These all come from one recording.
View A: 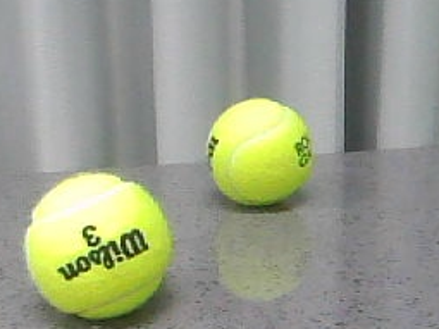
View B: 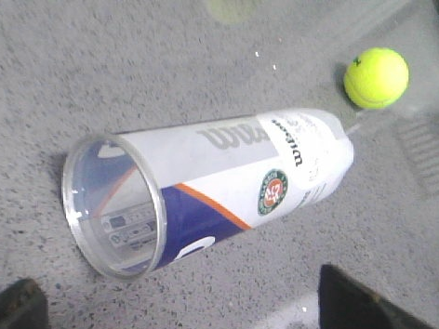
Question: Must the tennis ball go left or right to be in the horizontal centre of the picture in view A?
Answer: Right

